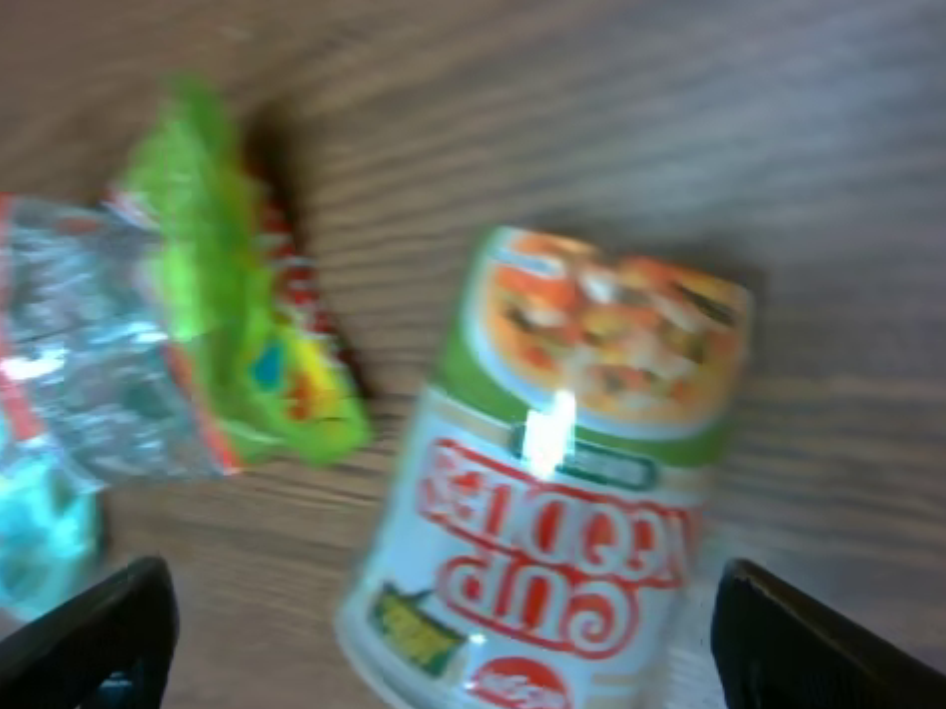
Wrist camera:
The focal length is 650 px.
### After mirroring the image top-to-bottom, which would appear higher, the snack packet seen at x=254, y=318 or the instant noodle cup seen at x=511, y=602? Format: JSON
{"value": "the instant noodle cup"}

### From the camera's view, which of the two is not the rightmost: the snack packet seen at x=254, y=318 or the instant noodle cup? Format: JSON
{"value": "the snack packet"}

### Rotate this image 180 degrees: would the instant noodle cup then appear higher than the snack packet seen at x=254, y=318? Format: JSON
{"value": "yes"}

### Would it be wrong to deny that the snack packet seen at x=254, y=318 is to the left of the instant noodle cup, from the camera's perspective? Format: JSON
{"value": "yes"}

